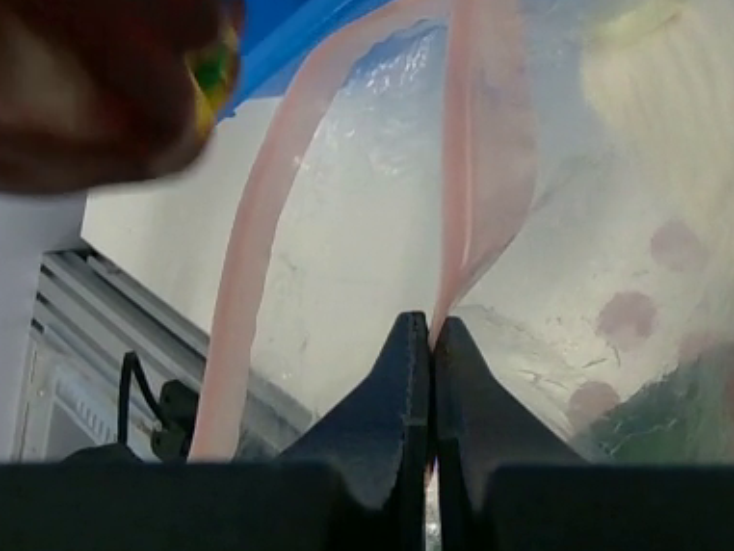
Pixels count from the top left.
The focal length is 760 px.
[request] does the spot at pixel 201,280 sit closer to the lens than the pale yellow-green stalk located at 723,149 does
Answer yes or no.
[reply] no
[request] Depth of the spot at pixel 52,365 from the viewer? Tell me briefly.
[reply] Roughly 29.6 inches.
[request] Answer this for the image: the spot at pixel 180,99 closer to the camera than the spot at pixel 41,482? Answer yes or no.
[reply] no
